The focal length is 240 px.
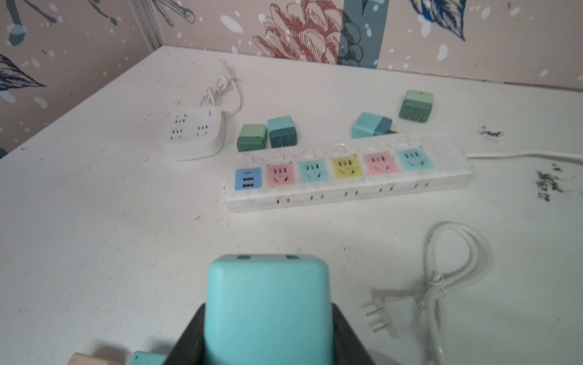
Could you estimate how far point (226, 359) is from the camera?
7.1 centimetres

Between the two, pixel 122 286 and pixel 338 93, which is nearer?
pixel 122 286

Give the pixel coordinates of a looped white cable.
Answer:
(397, 311)

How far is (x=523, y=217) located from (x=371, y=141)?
18.1 centimetres

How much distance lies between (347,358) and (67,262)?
363mm

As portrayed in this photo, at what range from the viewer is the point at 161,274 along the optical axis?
269 mm

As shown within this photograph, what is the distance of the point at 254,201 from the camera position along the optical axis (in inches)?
11.74

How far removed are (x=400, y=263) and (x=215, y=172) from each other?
0.867 feet

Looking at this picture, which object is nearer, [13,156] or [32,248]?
[32,248]

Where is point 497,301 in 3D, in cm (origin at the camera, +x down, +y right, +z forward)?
(10.3, 19.0, 24.9)

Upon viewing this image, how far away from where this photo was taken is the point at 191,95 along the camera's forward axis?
49.7cm

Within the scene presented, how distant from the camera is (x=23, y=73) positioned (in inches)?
17.84

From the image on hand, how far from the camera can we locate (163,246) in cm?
29.0

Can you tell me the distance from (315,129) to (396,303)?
0.263 m

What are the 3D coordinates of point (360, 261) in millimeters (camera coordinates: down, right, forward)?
(79, 73, 275)

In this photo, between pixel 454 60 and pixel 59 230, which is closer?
pixel 59 230

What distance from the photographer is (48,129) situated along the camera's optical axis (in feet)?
1.477

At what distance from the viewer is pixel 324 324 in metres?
0.077
